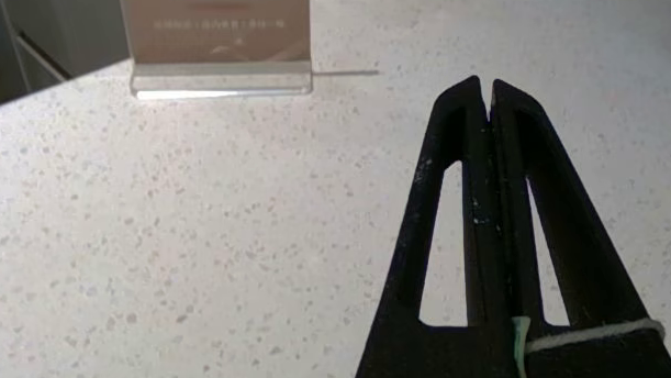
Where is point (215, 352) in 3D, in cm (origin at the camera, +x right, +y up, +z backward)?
(-4.5, -6.2, -28.9)

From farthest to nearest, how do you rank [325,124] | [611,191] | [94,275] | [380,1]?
[380,1]
[325,124]
[611,191]
[94,275]

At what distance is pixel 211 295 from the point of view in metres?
0.309

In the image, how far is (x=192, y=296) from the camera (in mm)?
308

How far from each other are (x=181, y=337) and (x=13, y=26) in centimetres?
109.2

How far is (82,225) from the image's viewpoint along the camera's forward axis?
338mm

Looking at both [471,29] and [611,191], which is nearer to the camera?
[611,191]

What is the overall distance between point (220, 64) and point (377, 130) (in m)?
0.101

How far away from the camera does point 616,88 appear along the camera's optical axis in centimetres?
42.0

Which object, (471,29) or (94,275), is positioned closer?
(94,275)

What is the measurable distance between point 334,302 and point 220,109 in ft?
0.483

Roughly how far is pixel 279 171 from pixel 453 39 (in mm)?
166

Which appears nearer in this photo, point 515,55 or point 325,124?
point 325,124

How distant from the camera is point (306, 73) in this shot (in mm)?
421

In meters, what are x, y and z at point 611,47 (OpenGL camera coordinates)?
(0.184, 0.094, -0.454)

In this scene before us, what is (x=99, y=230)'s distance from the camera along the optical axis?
336 mm

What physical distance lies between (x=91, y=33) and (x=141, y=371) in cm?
77.0

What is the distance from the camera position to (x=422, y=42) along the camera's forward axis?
1.494ft

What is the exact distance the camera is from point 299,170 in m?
0.366

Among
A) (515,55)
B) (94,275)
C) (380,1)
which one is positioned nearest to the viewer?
(94,275)

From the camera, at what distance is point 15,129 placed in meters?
0.389

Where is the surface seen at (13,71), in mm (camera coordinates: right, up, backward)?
(-568, 212, -1346)

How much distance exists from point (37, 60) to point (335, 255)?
102.6cm
